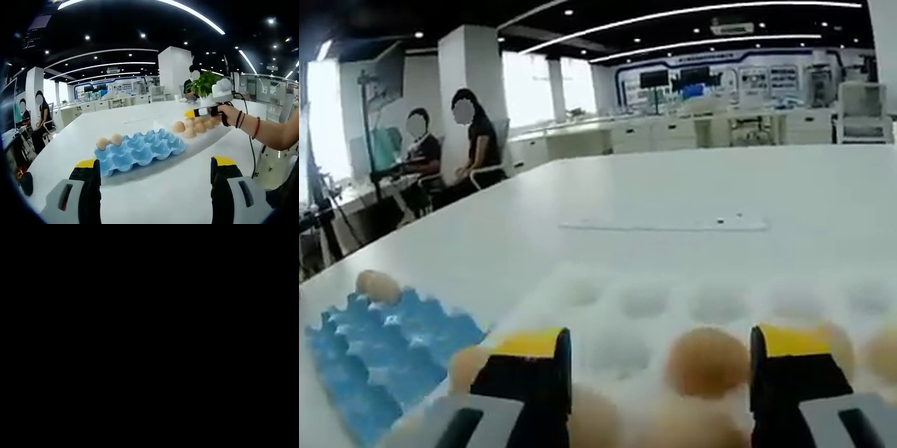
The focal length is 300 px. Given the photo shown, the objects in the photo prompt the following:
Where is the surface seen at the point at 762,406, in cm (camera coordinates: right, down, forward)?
(4.1, 5.2, 6.4)

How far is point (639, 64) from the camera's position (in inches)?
223.05

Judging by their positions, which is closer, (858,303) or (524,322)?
(858,303)

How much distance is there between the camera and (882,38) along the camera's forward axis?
1.769m

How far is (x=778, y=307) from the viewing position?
0.544 feet

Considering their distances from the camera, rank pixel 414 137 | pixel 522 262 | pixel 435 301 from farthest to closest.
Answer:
pixel 414 137 > pixel 522 262 > pixel 435 301

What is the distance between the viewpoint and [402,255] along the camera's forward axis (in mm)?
471

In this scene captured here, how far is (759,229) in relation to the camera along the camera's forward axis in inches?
13.26

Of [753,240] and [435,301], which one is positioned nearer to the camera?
[435,301]

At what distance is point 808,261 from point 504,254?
0.376m

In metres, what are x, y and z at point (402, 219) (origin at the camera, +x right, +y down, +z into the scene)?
(-1.491, 0.016, 1.953)

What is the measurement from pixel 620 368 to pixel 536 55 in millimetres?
6668

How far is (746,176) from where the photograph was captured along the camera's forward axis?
0.547m

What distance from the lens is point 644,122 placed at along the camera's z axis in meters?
2.627

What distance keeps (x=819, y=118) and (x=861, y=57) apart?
4676 mm

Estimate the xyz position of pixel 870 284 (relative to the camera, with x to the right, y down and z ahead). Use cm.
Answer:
(18.5, 5.1, 14.7)

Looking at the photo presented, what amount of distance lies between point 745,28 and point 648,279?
6.297 meters

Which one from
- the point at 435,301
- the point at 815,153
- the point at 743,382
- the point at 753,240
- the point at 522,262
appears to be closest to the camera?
the point at 743,382

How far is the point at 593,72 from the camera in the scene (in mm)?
5824

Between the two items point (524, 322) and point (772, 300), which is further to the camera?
point (524, 322)

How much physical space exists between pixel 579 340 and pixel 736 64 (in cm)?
633.3

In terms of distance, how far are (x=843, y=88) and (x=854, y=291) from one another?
9.242 feet

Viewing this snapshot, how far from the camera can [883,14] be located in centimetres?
156.6
